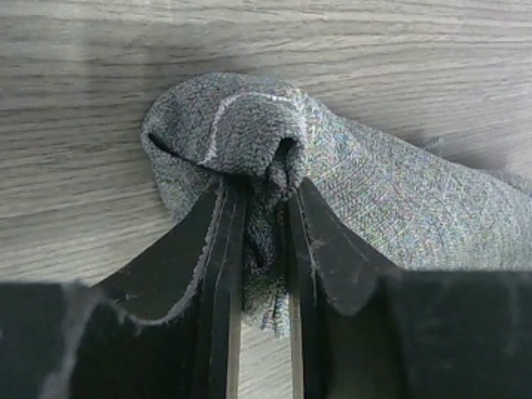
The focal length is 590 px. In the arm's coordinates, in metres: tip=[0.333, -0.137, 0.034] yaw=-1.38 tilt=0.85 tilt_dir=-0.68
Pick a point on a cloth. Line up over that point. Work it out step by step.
Cloth: at (431, 212)
Going straight down, the gripper lands at: (210, 154)
Error right in the picture ≈ 0.058 m
Error up in the picture ≈ -0.023 m
Picture right, in the arm's axes = (cos(yaw), sin(yaw)) = (cos(-1.38), sin(-1.38)) = (0.190, -0.982)
Picture up, in the arm's axes = (-sin(yaw), cos(yaw)) = (0.982, 0.190)
Move = error right × picture right + error up × picture up = 0.058 × (0.190, -0.982) + (-0.023) × (0.982, 0.190) = (-0.012, -0.061) m
New position = tip + move = (0.333, -0.137) + (-0.012, -0.061) = (0.321, -0.198) m
Distance to move = √((-0.012)² + (-0.061)²) = 0.062 m
Lined up already (within 0.02 m)? 0.062 ≥ 0.02, so no
